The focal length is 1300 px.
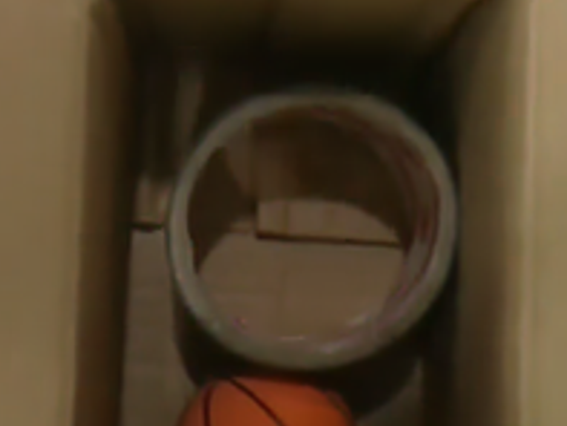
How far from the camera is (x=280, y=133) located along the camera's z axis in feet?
1.458

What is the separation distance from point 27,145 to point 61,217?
18 millimetres

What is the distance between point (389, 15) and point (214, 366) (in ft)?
0.448

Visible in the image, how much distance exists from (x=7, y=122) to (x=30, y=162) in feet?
0.034

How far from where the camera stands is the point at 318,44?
0.411m

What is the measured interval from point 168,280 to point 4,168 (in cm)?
15.5

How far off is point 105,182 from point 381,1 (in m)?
0.091

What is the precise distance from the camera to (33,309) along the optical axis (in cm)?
29.2

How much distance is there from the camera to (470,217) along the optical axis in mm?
361

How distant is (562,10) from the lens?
1.019 ft

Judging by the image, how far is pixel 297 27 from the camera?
0.389 meters

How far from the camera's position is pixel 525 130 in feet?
1.023

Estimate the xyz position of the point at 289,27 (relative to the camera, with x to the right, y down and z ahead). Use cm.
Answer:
(0.2, -5.5, 39.0)

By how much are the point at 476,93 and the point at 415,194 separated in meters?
0.065

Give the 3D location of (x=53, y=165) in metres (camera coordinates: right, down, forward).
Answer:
(-0.053, -0.011, 0.298)

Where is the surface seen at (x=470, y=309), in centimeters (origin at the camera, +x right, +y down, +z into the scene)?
(5.1, 2.6, 35.6)

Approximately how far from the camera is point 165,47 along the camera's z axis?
427 mm

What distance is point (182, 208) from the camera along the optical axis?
380mm
